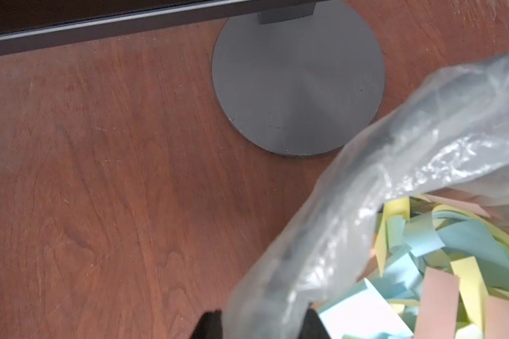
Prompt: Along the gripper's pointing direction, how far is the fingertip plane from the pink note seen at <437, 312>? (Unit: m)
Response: 0.06 metres

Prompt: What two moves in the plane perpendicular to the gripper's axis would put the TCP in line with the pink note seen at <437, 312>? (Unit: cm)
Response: Right by 10 centimetres, then down by 8 centimetres

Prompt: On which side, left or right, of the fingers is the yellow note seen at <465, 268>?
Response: Right

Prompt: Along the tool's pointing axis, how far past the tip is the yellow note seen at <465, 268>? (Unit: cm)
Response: 8 centimetres

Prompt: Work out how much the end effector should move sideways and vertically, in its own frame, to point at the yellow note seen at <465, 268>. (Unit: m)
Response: Right by 0.12 metres, then down by 0.07 metres

